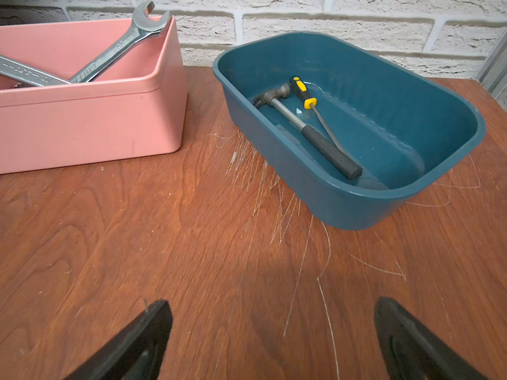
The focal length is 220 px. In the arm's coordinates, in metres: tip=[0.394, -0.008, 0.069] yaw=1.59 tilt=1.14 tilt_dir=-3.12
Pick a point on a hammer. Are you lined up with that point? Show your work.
Hammer: at (337, 157)
Going straight down, the gripper lands at: (278, 334)
Error right in the picture: about 0.060 m
Error up in the picture: about 0.145 m
Picture right, in the arm's axes = (cos(yaw), sin(yaw)) = (cos(1.59), sin(1.59)) = (-0.019, 1.000)
Picture up, in the arm's axes = (-sin(yaw), cos(yaw)) = (-1.000, -0.019)
Move = error right * picture right + error up * picture up = 0.060 * (-0.019, 1.000) + 0.145 * (-1.000, -0.019) = (-0.146, 0.057) m
New position = tip + move = (0.394, -0.008) + (-0.146, 0.057) = (0.248, 0.049) m
Distance to move = sqrt((-0.146)^2 + 0.057^2) = 0.157 m
Lined up (within 0.02 m)? 0.157 >= 0.02, so no
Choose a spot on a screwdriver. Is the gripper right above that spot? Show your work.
Screwdriver: at (298, 87)
Going straight down, the gripper lands at: (278, 334)
Error right in the picture: about 0.027 m
Error up in the picture: about 0.271 m
Picture right, in the arm's axes = (cos(yaw), sin(yaw)) = (cos(1.59), sin(1.59)) = (-0.019, 1.000)
Picture up, in the arm's axes = (-sin(yaw), cos(yaw)) = (-1.000, -0.019)
Move = error right * picture right + error up * picture up = 0.027 * (-0.019, 1.000) + 0.271 * (-1.000, -0.019) = (-0.272, 0.022) m
New position = tip + move = (0.394, -0.008) + (-0.272, 0.022) = (0.122, 0.014) m
Distance to move = sqrt((-0.272)^2 + 0.022^2) = 0.273 m
Lined up (within 0.02 m)? 0.273 >= 0.02, so no
